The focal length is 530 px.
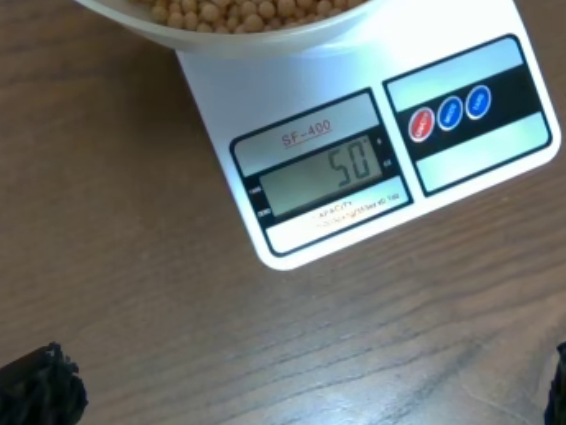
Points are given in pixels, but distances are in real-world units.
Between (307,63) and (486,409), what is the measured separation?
0.183m

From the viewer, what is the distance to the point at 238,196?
236 mm

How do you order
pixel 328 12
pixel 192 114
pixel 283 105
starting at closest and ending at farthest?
pixel 328 12
pixel 283 105
pixel 192 114

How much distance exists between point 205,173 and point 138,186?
0.104 ft

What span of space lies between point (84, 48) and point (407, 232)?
17.8cm

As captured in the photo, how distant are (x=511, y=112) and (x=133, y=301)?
195 mm

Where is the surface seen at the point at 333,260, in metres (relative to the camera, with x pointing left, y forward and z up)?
(-0.025, 0.254, -0.023)

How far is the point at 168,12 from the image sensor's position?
0.708ft

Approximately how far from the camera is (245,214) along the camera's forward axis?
0.775 ft

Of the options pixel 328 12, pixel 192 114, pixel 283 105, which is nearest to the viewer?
pixel 328 12

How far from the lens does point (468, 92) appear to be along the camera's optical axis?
0.238 meters

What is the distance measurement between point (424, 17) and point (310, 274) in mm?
130

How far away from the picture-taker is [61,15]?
0.258 meters

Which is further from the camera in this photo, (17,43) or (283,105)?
(17,43)

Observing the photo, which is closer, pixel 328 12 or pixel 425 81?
pixel 328 12

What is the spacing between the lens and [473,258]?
0.835 ft

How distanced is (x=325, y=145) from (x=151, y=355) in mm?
125

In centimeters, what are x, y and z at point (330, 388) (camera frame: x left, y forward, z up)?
(-2.3, 25.1, -8.2)

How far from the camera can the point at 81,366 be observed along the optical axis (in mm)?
250

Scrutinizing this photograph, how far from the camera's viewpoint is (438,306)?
0.253m

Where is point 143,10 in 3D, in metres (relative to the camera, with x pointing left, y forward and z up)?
(0.055, 0.214, 0.080)

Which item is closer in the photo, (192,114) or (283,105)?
(283,105)

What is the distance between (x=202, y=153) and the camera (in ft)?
0.838
